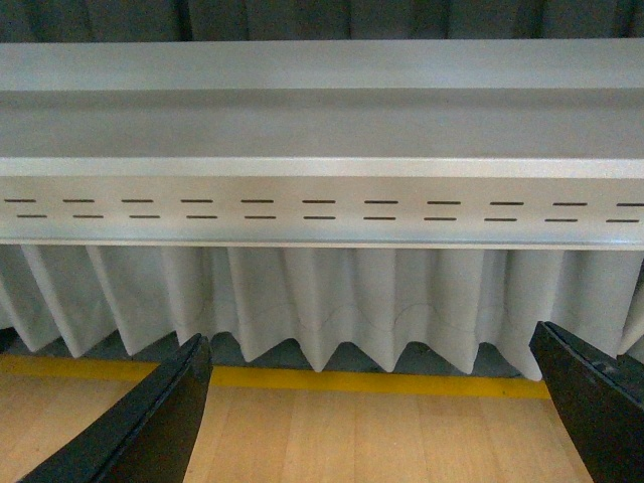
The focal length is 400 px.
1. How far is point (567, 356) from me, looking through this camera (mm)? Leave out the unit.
85
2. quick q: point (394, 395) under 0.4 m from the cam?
no
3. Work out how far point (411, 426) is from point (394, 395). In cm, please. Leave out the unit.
5.8
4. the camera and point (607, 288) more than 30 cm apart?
yes
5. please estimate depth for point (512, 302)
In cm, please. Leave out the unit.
75.6
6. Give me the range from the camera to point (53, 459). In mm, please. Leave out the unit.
64
